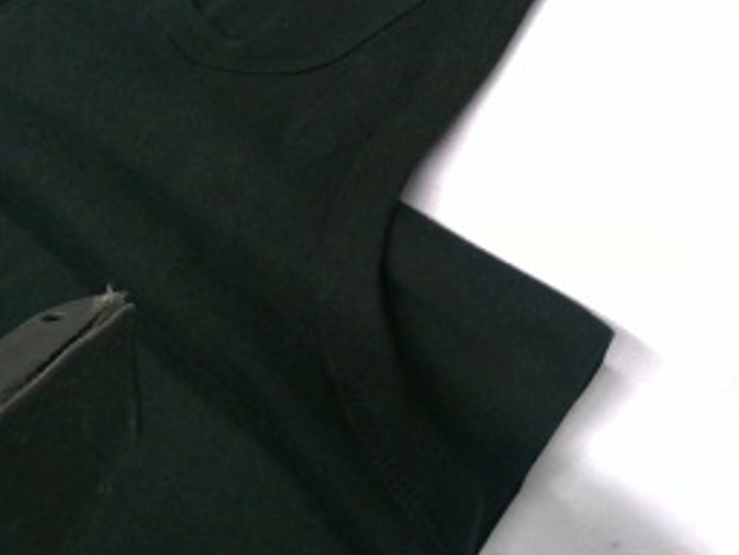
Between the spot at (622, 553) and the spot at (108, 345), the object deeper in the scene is the spot at (622, 553).
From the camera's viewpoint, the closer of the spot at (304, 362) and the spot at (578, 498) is the spot at (578, 498).
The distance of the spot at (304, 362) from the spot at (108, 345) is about 9.2 cm.
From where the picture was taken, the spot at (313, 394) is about 16.7 cm away.
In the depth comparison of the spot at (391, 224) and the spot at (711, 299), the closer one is the spot at (711, 299).
